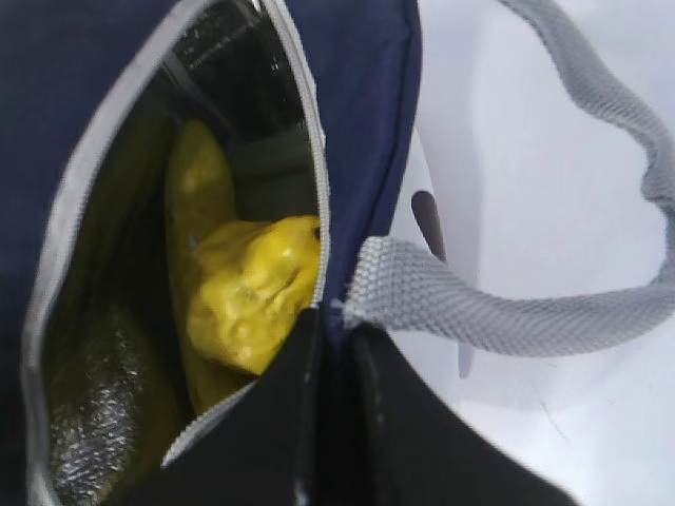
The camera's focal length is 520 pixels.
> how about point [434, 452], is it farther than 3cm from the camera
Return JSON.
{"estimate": true}
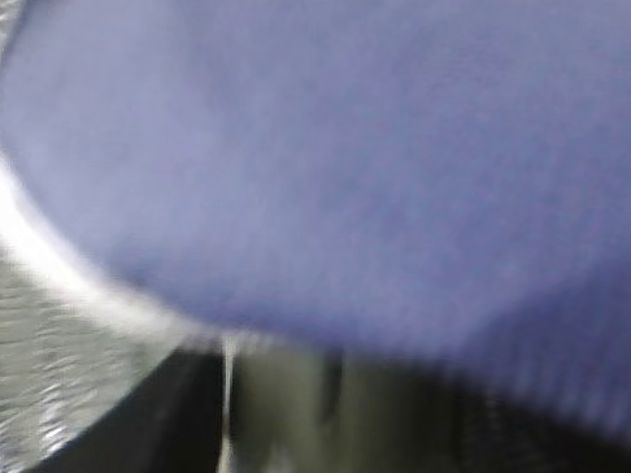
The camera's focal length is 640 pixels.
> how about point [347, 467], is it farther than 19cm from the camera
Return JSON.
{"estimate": false}
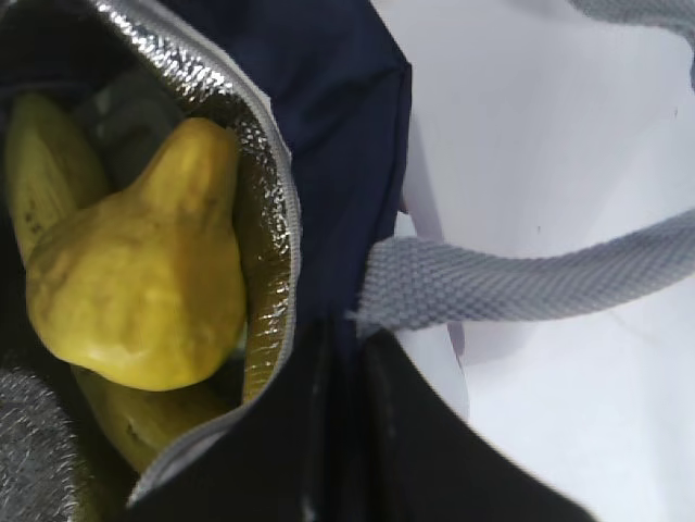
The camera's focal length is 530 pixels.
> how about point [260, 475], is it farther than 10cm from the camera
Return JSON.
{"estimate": false}
